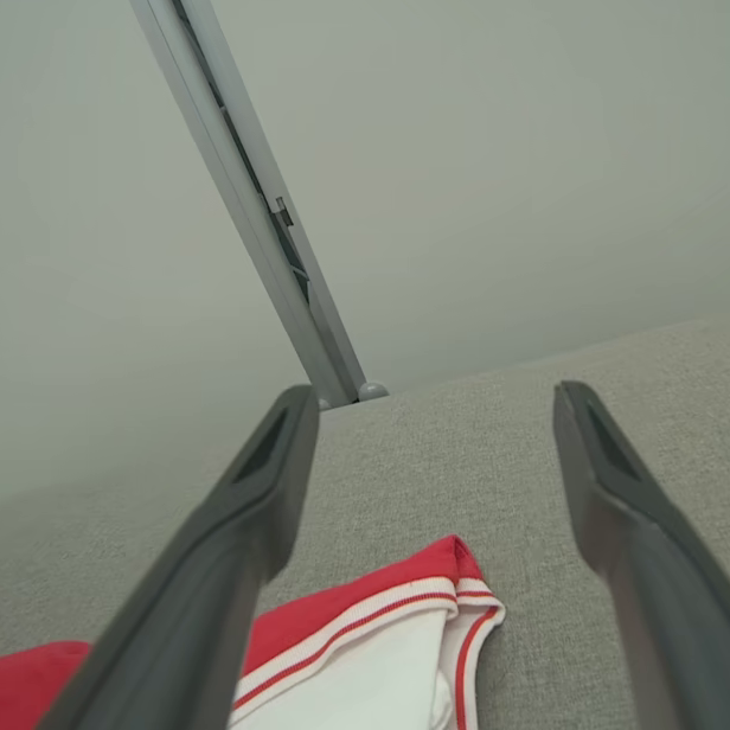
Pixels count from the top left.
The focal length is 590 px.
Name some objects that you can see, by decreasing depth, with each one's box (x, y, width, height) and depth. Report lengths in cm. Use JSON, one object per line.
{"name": "red cloth", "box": [243, 536, 239, 138], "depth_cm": 24.6}
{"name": "red and white garment", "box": [231, 536, 274, 194], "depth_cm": 21.3}

